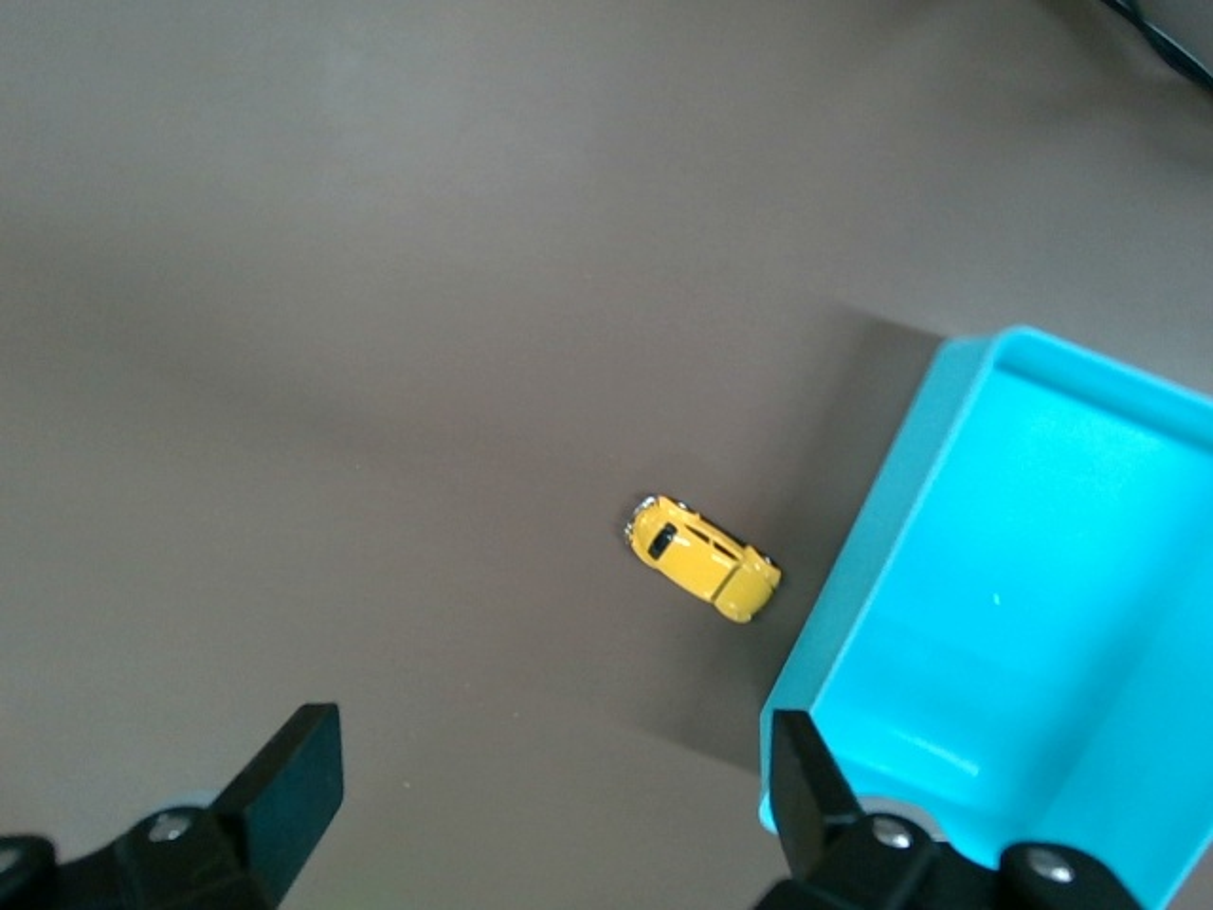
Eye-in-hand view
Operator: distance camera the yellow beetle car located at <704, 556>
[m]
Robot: 0.476 metres
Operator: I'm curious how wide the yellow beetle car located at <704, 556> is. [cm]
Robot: 4.7 centimetres
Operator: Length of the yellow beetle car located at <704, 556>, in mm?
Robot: 108 millimetres
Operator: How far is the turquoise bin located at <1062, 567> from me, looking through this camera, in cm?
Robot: 48.9 centimetres
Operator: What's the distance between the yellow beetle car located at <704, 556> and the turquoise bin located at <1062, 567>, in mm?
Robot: 243 millimetres
